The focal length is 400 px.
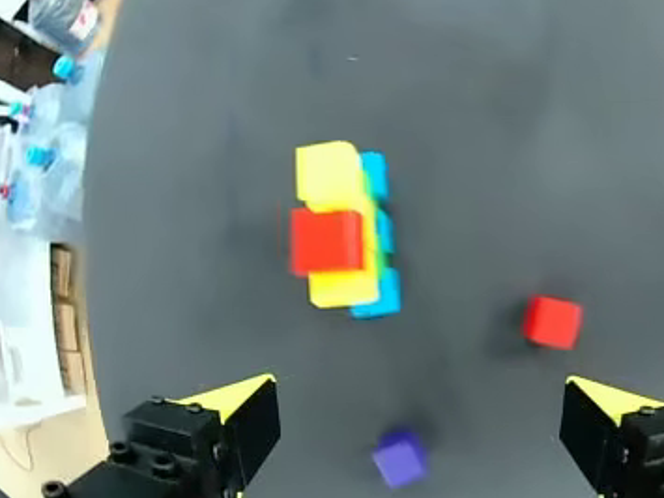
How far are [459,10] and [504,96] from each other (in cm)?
9.9

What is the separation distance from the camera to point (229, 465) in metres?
0.082

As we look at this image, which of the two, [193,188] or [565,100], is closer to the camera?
[565,100]

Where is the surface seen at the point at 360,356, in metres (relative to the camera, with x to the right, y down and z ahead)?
(0.020, 0.083, 0.297)

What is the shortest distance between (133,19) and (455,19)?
1.344 ft

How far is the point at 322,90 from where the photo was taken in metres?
0.324

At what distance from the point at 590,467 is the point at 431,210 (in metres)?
0.238

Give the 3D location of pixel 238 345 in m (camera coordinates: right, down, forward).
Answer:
(-0.082, 0.081, 0.326)

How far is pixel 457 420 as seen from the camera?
27.2cm

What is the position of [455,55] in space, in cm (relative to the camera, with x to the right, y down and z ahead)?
(9.9, -16.6, 29.5)

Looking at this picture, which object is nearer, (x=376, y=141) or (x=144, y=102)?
(x=376, y=141)

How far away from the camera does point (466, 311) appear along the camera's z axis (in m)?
0.277

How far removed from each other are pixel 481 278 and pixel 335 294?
125 mm

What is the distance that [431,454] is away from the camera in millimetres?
275

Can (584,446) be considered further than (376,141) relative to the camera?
No

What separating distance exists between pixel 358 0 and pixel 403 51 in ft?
0.259

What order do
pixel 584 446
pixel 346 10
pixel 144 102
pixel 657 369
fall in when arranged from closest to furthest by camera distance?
pixel 584 446
pixel 657 369
pixel 346 10
pixel 144 102

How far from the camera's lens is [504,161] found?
0.278m

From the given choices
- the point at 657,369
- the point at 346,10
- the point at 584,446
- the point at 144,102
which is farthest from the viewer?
the point at 144,102

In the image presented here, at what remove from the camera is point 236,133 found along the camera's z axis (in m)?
0.343

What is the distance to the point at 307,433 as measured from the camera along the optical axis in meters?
0.304

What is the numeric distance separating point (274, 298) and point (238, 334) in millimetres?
47

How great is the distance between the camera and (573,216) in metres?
0.259
